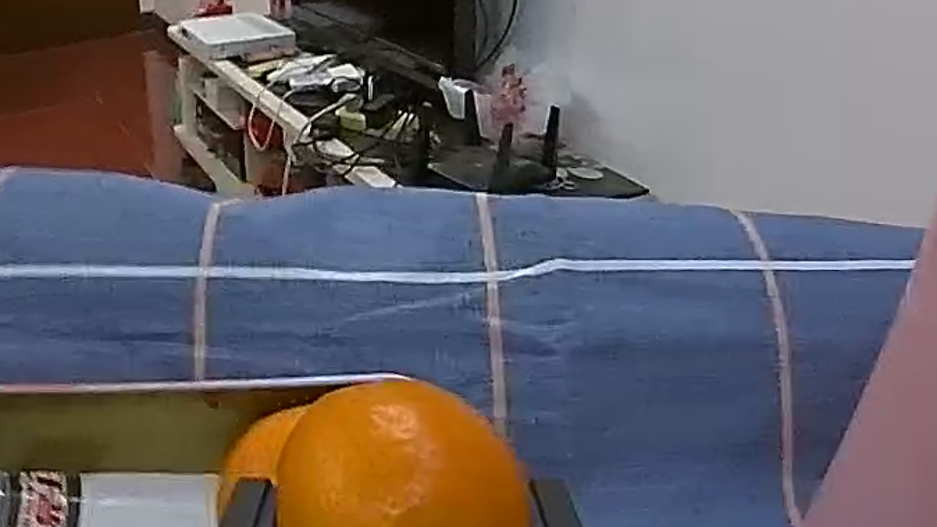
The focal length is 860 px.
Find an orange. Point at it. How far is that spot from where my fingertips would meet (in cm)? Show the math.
Where the fingertips would meet: at (398, 518), depth ≈ 12.9 cm
Orange: at (405, 516), depth ≈ 10.0 cm
Forward = object depth - fingertip depth = 10.0 - 12.9 = -2.9 cm
Right of the fingertips ≈ 0.1 cm
Down from the fingertips ≈ -0.9 cm
Total distance = √(forward² + right² + down²) = √((-2.9)² + 0.1² + (-0.9)²) = 3.0 cm
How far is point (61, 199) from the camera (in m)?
0.285
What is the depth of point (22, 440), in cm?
22.5
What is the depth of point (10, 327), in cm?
26.3
